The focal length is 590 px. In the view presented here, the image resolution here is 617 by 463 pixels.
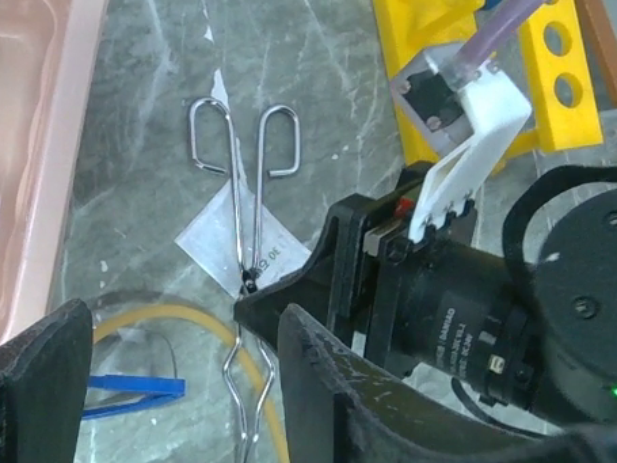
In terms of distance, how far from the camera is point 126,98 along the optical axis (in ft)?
1.148

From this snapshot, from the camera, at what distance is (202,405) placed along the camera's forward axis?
0.354m

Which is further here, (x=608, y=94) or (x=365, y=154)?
(x=608, y=94)

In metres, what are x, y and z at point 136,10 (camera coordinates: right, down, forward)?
(-0.108, -0.140, 0.358)

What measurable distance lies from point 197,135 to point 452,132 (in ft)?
0.601

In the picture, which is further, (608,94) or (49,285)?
(608,94)

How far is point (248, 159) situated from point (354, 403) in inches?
12.20

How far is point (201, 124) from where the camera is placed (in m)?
0.370

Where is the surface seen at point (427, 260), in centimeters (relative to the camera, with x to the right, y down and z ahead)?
(4.7, 1.2, 25.1)

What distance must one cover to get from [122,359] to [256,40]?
225 millimetres

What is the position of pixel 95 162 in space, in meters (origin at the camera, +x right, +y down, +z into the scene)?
(-0.128, -0.042, 0.338)

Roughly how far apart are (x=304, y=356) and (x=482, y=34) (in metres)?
0.173

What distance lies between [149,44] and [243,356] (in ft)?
0.674

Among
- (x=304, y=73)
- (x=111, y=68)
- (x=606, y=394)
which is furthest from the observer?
(x=304, y=73)

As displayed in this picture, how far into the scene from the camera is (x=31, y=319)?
0.182 m

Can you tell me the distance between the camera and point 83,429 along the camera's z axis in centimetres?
32.1

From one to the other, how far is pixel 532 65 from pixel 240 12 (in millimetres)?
183

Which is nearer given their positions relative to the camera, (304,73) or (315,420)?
(315,420)

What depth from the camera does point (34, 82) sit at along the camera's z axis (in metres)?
0.318

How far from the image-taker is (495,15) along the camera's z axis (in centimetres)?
23.6

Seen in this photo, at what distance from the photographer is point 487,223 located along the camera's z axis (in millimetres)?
464

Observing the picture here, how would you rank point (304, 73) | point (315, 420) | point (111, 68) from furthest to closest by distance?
point (304, 73) → point (111, 68) → point (315, 420)

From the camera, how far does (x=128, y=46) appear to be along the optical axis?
1.159 feet
